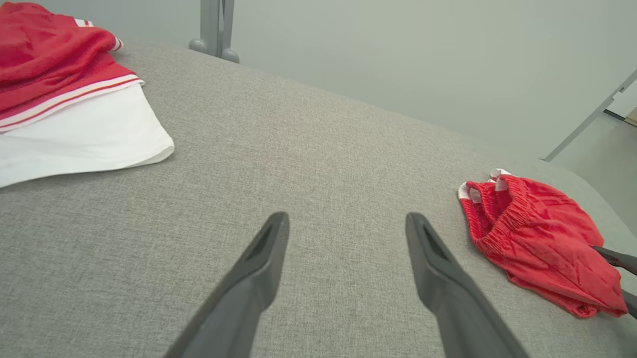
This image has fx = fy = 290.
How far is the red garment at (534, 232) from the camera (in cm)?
27.5
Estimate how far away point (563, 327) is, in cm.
26.6
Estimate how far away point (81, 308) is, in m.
0.158
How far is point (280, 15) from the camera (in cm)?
58.7
